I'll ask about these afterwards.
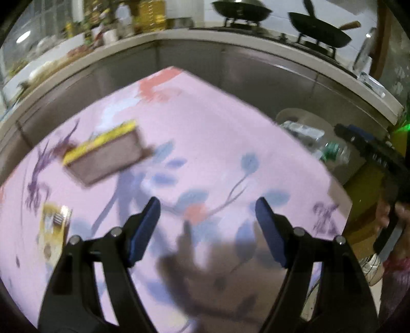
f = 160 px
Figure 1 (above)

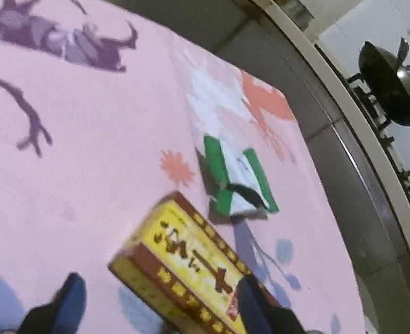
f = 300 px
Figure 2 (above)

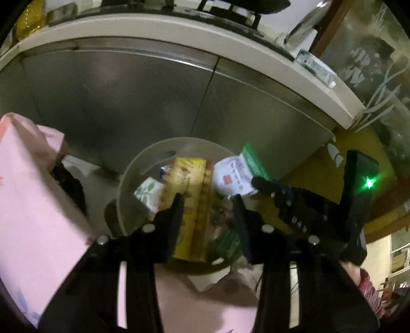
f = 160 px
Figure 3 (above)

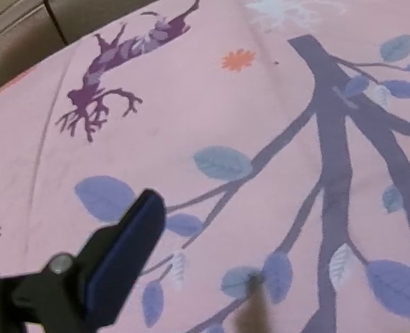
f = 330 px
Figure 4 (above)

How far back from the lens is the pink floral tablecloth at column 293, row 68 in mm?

265

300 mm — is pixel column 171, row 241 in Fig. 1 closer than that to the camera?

yep

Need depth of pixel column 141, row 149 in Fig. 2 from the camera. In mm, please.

219

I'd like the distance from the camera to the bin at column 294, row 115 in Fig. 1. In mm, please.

401

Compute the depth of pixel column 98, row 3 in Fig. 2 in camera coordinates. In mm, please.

306

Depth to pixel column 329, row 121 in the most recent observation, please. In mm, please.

222

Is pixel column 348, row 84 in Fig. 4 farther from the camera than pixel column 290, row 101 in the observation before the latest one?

nope

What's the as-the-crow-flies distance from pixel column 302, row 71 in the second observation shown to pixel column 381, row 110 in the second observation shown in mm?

419

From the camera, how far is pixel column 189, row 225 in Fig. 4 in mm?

215

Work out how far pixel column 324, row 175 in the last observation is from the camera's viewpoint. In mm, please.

200

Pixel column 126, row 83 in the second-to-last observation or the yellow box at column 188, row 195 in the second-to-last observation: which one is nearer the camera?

yellow box at column 188, row 195 in the second-to-last observation

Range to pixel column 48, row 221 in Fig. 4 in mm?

261

